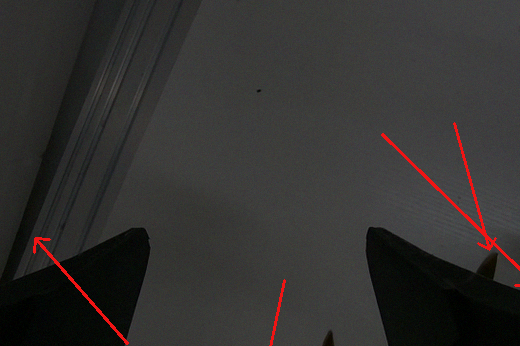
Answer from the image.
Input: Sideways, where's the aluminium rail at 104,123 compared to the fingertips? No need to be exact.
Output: Left: 0.18 m
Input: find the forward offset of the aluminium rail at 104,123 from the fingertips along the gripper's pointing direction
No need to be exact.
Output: 0.24 m
